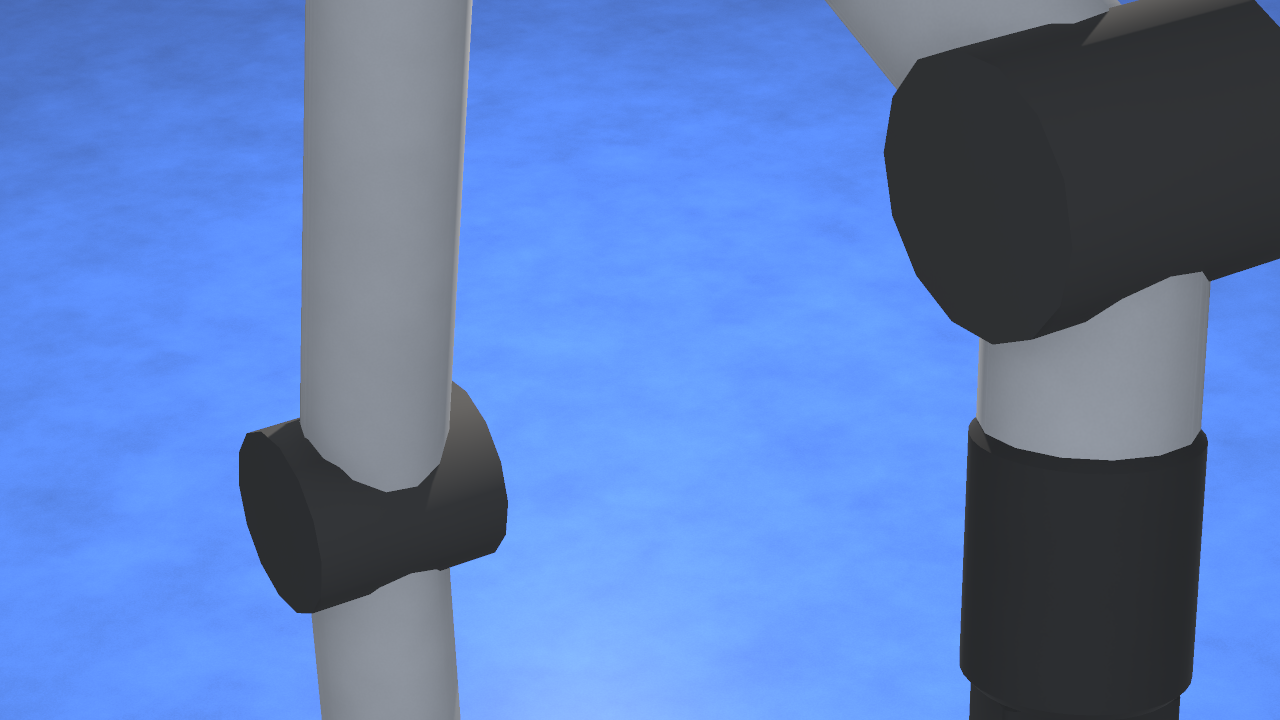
The picture puts the spot at pixel column 338, row 693 at a depth of 3.7 ft.
From the look of it, the spot at pixel column 353, row 714 is 3.7 ft from the camera.
From where the picture was taken, the spot at pixel column 484, row 227 is about 5.9 ft away.
The distance between the camera and the spot at pixel column 329, row 644 comes out to 3.7 ft.
The camera is separated from the spot at pixel column 679, row 491 by 4.9 ft.
